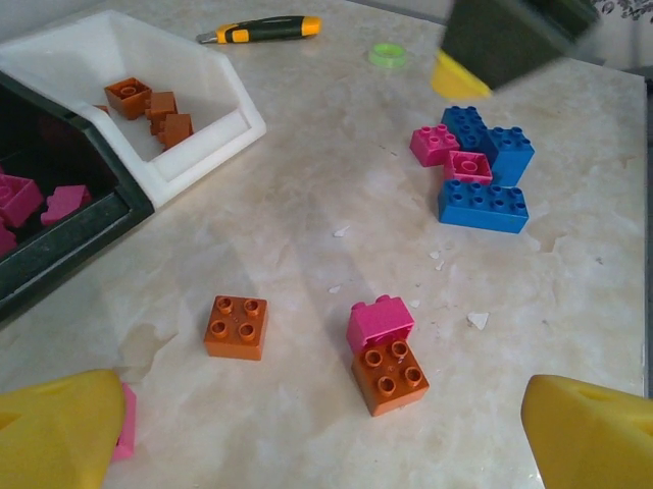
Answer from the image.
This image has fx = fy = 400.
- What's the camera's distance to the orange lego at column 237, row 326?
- 9.1 in
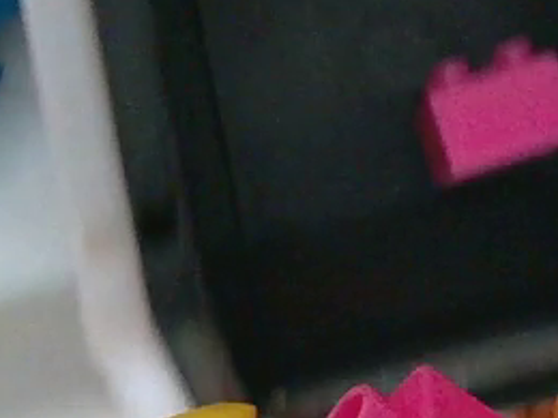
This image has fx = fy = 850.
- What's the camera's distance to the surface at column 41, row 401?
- 8.8 in
